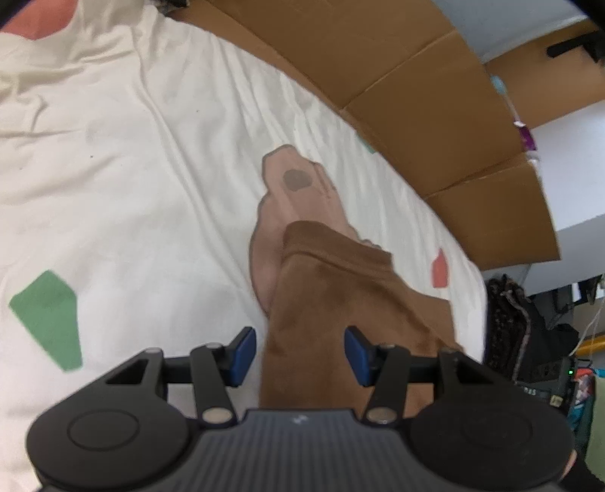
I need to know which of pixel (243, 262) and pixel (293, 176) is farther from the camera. pixel (293, 176)
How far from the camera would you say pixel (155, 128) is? 6.7 inches
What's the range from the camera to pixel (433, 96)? 12.5 inches
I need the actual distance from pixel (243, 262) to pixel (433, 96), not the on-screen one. 14.0 inches
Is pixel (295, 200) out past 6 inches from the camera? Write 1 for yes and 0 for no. 1
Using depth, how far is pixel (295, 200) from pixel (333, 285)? 3.3 inches
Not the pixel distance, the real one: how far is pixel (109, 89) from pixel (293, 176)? 7.3 inches
